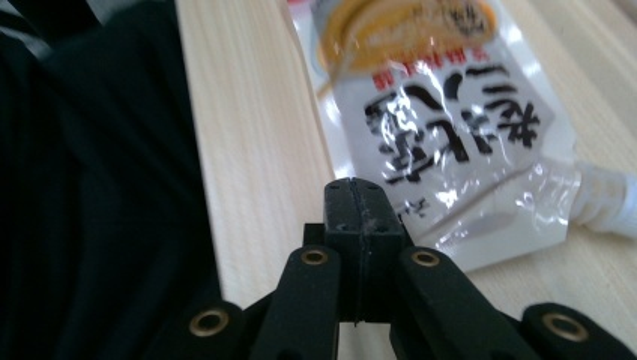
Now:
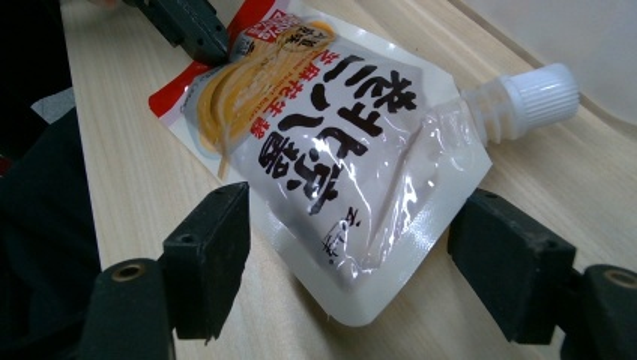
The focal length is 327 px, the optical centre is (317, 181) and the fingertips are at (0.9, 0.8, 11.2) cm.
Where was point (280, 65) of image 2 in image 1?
[432, 30]
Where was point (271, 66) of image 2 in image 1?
[422, 24]
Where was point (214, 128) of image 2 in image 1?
[336, 48]
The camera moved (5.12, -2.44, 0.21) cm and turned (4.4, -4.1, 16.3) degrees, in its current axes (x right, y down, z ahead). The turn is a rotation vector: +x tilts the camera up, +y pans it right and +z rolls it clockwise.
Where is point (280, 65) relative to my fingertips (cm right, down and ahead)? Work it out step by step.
Match in image 1: (432, 30)
Lens distortion: small
Corrected for the turn = (432, 30) rotated by (-4.4, 4.1, -16.3) degrees = (411, 27)
Shift in x = 411 − 280 = 131 px
Pixels from centre = 411 − 317 = 94 px
Depth = (focal length × move right − pixels from centre × move ahead) / shift = (327 × 5.12 − 94 × 0.21) / 131 = (1674.24 − 19.74) / 131 = 1654.5 / 131 = 12.6 cm
Right of the camera = (x − centre x) × depth / focal length = (280 − 317) × 12.6 / 327 = -1.4 cm
Down from the camera = (y − centre y) × depth / focal length = (65 − 181) × 12.6 / 327 = -4.5 cm
Offset = (right, down, depth) − fingertips = (-1.4, -4.5, 12.6) − (0.9, 0.8, 11.2) = (-2.3, -5.3, 1.4) cm
Between the fingers? no
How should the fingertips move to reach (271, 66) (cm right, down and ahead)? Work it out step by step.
Match in image 1: (422, 24)
Lens distortion: small
Corrected for the turn = (422, 24) rotated by (-4.4, 4.1, -16.3) degrees = (399, 25)
Shift in x = 399 − 271 = 128 px
Pixels from centre = 399 − 317 = 82 px
Depth = (focal length × move right − pixels from centre × move ahead) / shift = (327 × 5.12 − 82 × 0.21) / 128 = (1674.24 − 17.22) / 128 = 1657.02 / 128 = 12.9 cm
Right of the camera = (x − centre x) × depth / focal length = (271 − 317) × 12.9 / 327 = -1.8 cm
Down from the camera = (y − centre y) × depth / focal length = (66 − 181) × 12.9 / 327 = -4.5 cm
Offset = (right, down, depth) − fingertips = (-1.8, -4.5, 12.9) − (0.9, 0.8, 11.2) = (-2.7, -5.3, 1.7) cm
Between the fingers? no
